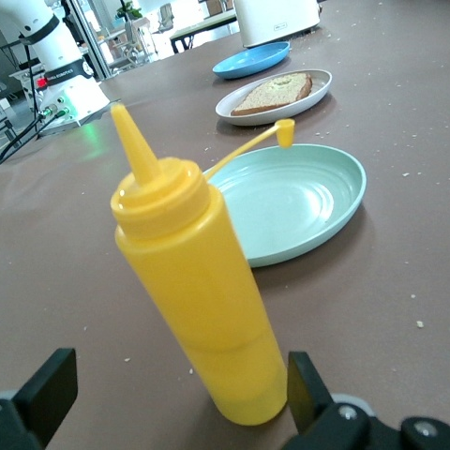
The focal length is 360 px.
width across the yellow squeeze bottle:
4.2 cm.
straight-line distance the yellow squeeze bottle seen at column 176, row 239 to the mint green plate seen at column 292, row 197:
26.2 cm.
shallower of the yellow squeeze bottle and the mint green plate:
The yellow squeeze bottle.
